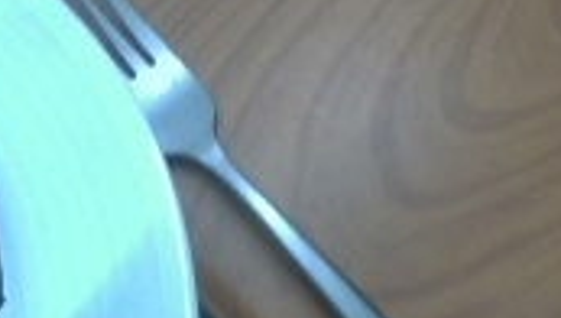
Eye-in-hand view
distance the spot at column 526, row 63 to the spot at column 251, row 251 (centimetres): 8.9
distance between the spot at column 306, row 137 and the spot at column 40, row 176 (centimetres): 6.4
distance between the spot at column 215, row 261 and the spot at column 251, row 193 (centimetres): 1.8
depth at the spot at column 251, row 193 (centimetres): 16.2
